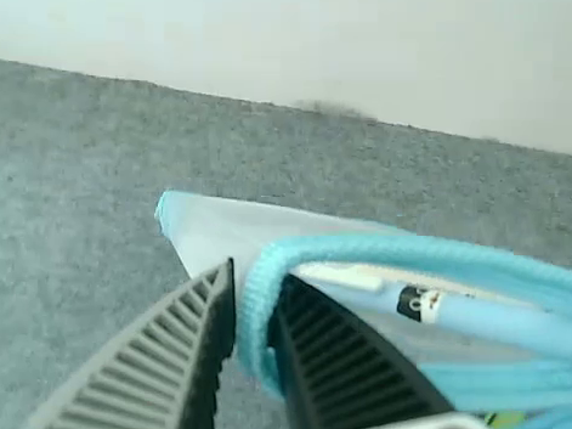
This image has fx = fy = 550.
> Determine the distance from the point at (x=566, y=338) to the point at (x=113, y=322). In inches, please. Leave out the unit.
8.5
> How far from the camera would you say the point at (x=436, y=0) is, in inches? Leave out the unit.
16.7
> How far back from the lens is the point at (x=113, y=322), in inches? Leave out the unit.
11.3
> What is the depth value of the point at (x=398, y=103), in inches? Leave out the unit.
18.4
